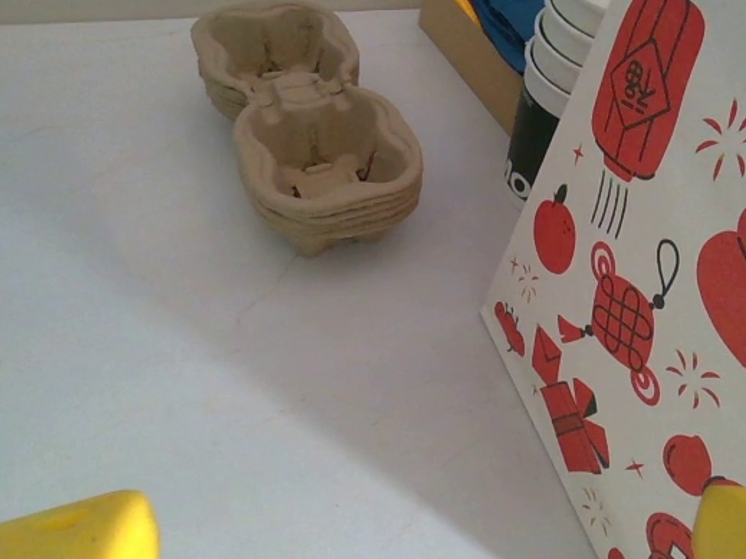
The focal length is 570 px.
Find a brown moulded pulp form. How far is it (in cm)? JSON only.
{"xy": [249, 43], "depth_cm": 41.4}
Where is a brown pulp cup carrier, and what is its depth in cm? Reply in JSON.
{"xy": [329, 154], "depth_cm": 38.5}
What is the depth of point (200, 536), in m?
0.271
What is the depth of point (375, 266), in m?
0.376
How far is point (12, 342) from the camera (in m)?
0.314
